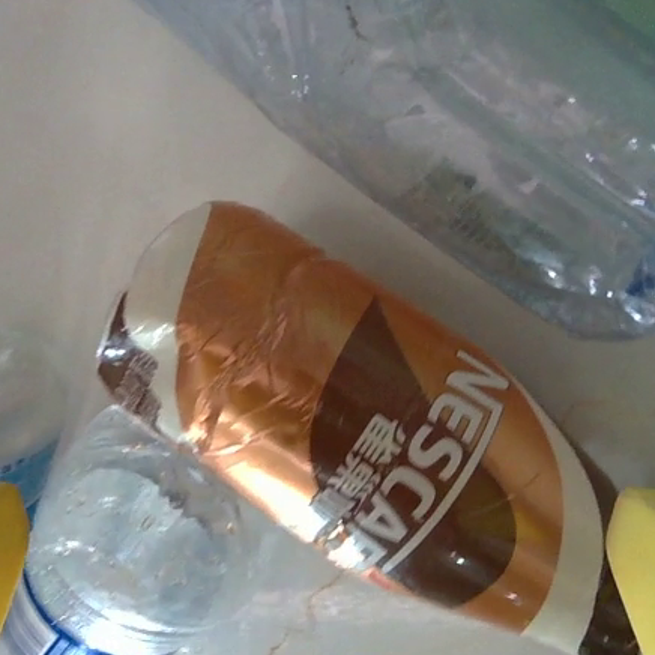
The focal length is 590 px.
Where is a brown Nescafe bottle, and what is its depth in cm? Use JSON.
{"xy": [364, 424], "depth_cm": 10.8}
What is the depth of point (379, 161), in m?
0.113
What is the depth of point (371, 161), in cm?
11.5
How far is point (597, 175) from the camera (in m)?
0.097
